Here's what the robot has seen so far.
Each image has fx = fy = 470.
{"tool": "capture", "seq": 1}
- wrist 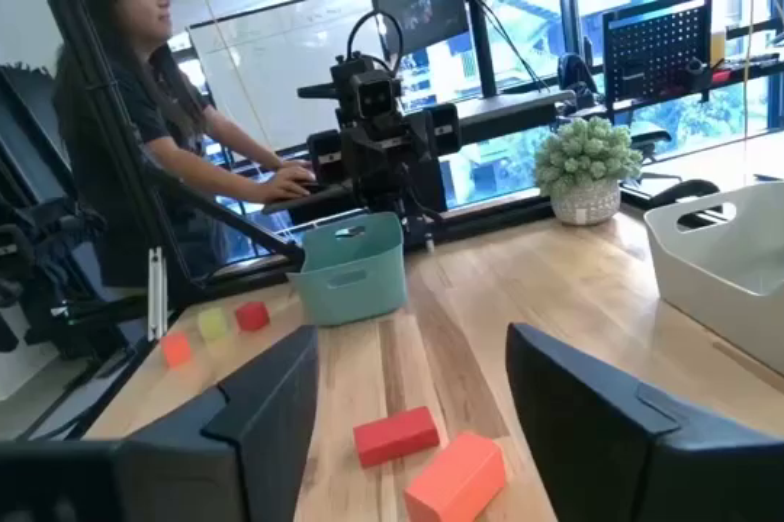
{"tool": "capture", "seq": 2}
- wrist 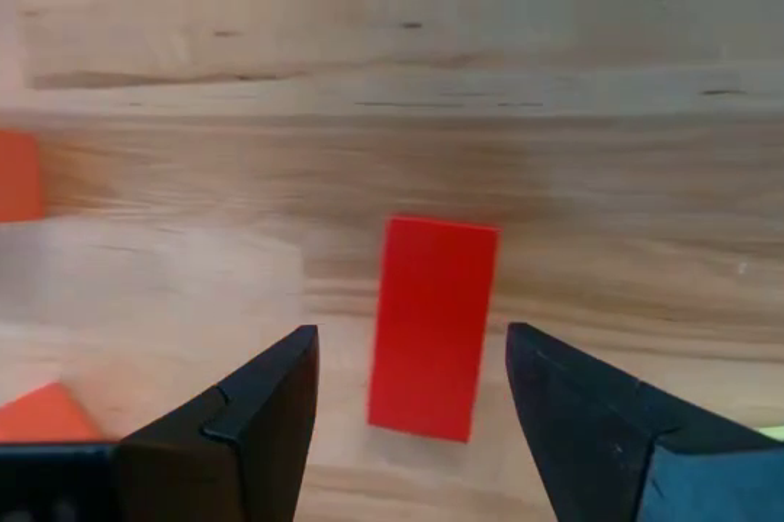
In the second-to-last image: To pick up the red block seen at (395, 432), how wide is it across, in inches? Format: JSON {"answer_in": 1.1}
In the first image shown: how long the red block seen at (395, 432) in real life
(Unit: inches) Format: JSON {"answer_in": 2.4}
